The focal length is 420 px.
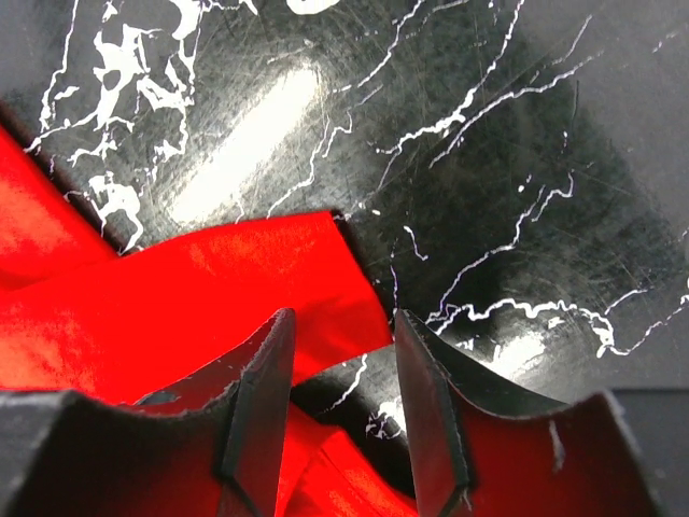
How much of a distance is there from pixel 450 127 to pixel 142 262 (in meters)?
0.12

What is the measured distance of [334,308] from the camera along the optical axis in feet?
0.50

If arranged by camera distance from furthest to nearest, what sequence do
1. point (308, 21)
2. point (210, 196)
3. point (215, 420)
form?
point (210, 196) > point (308, 21) > point (215, 420)

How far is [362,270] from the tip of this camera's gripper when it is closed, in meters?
0.02

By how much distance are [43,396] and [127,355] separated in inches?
5.26

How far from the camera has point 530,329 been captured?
0.14 meters

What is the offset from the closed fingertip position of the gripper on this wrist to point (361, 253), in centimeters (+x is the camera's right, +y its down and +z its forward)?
(0.6, -2.3, 0.0)

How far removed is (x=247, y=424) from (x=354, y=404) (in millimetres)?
96

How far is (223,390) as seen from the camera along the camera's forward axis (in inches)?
3.10

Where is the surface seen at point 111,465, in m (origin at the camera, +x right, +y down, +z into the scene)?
(-0.023, 0.020, 0.041)

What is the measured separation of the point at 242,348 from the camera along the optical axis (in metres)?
0.11

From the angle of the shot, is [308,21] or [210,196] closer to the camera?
[308,21]

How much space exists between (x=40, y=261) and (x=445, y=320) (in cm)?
17.3

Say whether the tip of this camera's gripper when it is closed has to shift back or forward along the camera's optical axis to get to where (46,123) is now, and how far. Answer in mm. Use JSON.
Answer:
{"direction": "forward", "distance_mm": 20}

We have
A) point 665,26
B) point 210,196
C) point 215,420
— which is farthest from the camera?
point 210,196

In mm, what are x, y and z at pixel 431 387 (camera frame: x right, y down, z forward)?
(17, 25, 86)

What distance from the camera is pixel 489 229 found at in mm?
136

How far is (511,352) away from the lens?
0.476ft

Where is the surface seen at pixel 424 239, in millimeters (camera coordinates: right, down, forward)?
(26, -8, 142)

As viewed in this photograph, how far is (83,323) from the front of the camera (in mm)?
154

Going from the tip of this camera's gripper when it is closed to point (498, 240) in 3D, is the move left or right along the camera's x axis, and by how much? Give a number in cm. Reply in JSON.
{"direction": "right", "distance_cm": 5.0}

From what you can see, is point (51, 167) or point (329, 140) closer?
point (329, 140)

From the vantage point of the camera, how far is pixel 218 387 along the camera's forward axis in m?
0.08

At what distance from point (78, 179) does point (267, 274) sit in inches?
3.71

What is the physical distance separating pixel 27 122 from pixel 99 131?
3.6 cm

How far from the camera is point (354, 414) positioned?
6.69 inches

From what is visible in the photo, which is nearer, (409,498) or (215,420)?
(215,420)
